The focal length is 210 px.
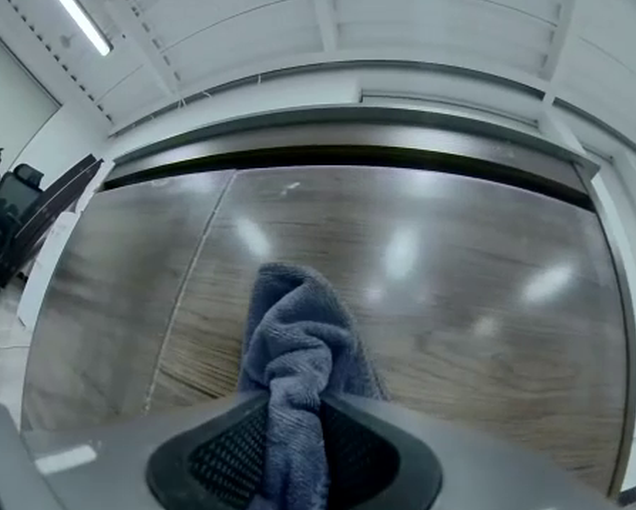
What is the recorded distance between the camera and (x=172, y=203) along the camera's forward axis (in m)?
0.214

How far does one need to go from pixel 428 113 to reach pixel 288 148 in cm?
14.7

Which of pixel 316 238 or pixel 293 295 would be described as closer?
pixel 293 295

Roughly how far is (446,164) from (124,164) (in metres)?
0.521

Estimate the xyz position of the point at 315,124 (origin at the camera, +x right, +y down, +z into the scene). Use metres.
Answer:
(-0.001, -0.142, 0.220)

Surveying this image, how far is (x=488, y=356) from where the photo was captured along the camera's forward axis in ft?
0.307

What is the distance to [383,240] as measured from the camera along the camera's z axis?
0.140m

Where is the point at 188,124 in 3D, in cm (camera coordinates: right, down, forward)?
(-111.7, -120.5, 160.6)

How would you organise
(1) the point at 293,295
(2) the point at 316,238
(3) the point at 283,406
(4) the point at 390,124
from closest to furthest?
(3) the point at 283,406, (1) the point at 293,295, (2) the point at 316,238, (4) the point at 390,124

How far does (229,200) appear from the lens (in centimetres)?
19.0

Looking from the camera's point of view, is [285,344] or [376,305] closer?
[285,344]

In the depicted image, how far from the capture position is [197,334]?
13.1cm

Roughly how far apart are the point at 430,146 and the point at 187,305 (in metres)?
0.246

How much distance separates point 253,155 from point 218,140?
0.261 feet

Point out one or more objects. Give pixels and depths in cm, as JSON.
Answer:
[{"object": "cloth", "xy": [302, 354], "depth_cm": 9.4}]

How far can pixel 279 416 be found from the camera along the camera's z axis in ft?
0.255

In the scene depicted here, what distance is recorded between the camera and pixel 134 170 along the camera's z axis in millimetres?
285

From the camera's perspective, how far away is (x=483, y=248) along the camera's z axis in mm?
125
